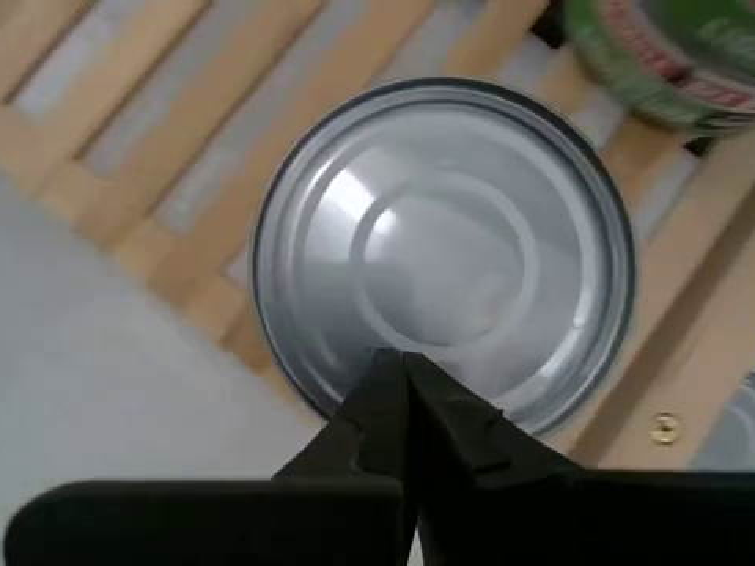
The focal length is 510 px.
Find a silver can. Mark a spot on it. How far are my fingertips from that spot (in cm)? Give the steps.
Where the fingertips would meet: at (403, 370), depth ≈ 10.9 cm
Silver can: at (441, 258), depth ≈ 11.5 cm
Forward = object depth - fingertip depth = 11.5 - 10.9 = 0.6 cm
Right of the fingertips ≈ 0.9 cm
Down from the fingertips ≈ -2.4 cm
Distance = √(forward² + right² + down²) = √(0.6² + 0.9² + (-2.4)²) = 2.6 cm
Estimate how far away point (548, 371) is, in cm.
11.2
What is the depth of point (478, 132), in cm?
11.3
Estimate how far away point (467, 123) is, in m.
0.11
